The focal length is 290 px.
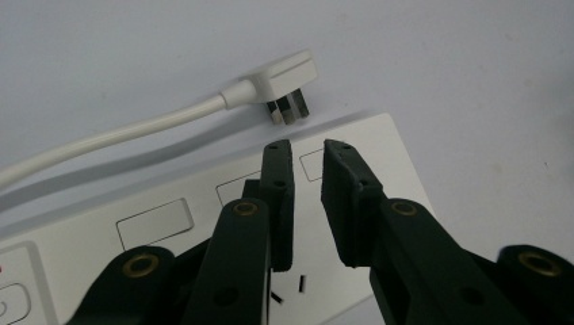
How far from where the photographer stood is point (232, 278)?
53 millimetres

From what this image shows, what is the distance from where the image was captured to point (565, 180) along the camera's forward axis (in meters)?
0.230

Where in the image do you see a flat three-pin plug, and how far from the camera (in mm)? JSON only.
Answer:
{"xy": [284, 84], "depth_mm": 149}

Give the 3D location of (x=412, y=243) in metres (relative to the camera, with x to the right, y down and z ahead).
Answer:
(0.026, 0.016, 0.060)

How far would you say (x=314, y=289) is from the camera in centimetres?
13.8

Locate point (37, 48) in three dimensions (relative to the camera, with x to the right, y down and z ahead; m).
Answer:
(-0.132, -0.061, 0.154)

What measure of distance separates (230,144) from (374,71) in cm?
11.2

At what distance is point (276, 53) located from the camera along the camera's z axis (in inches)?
7.37

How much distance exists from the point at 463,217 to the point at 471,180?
0.028 meters

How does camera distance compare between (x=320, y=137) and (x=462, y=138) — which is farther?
(x=462, y=138)

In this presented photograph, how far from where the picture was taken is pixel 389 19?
0.712ft

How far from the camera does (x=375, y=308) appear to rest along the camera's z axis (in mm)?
169

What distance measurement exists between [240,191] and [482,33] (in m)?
0.242

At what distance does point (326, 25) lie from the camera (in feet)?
0.661

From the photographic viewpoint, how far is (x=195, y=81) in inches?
6.74

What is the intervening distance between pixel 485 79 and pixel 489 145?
0.055 m

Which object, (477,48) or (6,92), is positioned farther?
(477,48)

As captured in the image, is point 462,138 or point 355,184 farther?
point 462,138
